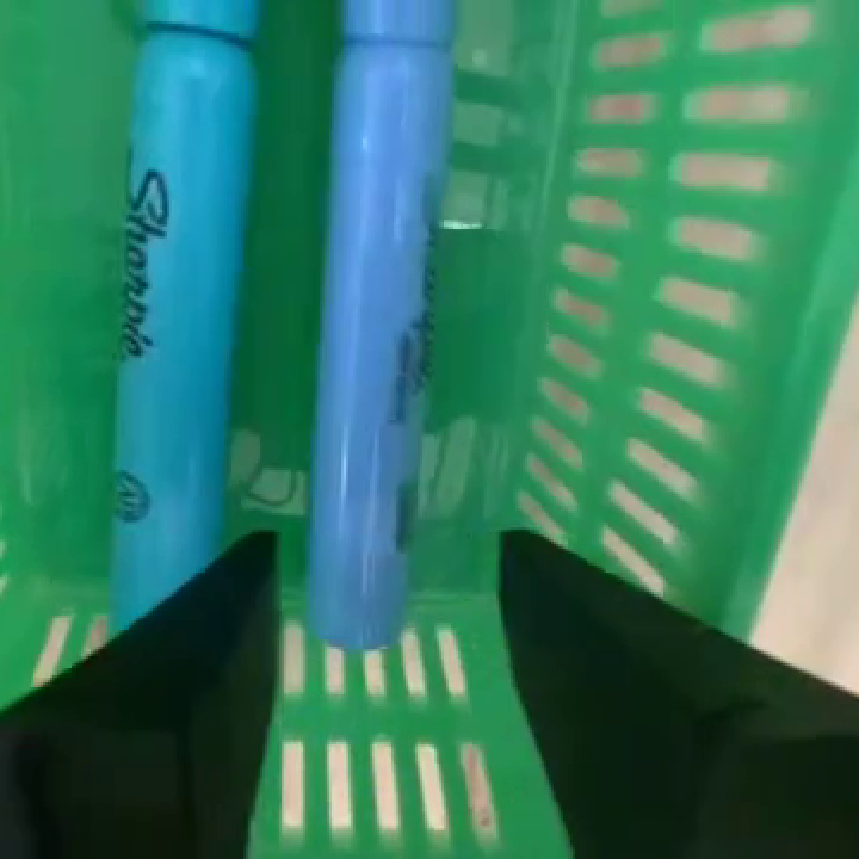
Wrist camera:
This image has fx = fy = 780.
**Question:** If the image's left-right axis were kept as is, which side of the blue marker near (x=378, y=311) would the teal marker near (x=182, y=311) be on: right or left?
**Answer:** left

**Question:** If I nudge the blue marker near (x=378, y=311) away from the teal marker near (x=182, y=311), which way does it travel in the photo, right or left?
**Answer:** right

